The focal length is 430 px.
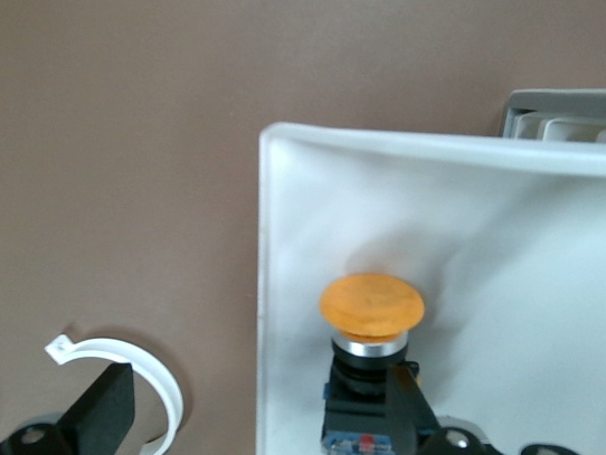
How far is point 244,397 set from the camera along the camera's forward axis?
480 millimetres

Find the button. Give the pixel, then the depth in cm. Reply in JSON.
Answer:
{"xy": [371, 335], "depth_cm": 17.2}

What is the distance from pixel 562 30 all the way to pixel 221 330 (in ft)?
1.327

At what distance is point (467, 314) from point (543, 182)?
6.3cm

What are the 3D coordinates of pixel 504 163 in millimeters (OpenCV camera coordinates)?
(61, -19, 131)

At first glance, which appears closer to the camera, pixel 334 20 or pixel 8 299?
pixel 334 20

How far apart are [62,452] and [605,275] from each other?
19.2cm

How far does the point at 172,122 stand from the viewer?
388mm

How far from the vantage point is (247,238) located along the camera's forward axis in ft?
1.370

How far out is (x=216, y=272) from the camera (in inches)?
17.05

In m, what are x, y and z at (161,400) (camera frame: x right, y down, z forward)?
(-0.161, 0.197, 0.488)

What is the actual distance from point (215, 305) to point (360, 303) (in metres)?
0.299

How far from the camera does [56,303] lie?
0.468m

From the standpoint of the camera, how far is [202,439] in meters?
0.507

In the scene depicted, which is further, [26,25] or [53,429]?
[26,25]

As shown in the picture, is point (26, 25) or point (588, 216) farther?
point (26, 25)

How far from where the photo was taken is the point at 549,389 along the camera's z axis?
0.640 ft

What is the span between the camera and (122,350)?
464 mm
